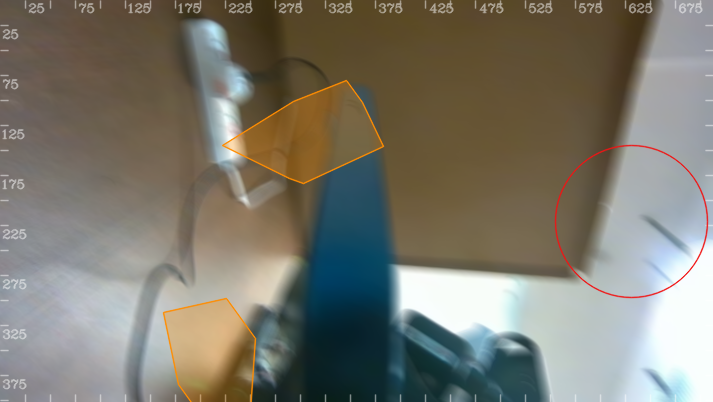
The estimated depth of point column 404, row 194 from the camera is 0.957m.
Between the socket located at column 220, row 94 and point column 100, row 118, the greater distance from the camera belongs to the socket located at column 220, row 94.
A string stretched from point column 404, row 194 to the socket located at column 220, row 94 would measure 0.563m.
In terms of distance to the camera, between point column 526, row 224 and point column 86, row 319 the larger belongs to point column 526, row 224.
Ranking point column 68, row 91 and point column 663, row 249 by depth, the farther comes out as point column 663, row 249.
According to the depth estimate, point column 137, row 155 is 0.402m from the camera.
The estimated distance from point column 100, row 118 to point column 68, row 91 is 0.038m.
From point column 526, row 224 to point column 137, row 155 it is 0.874m.
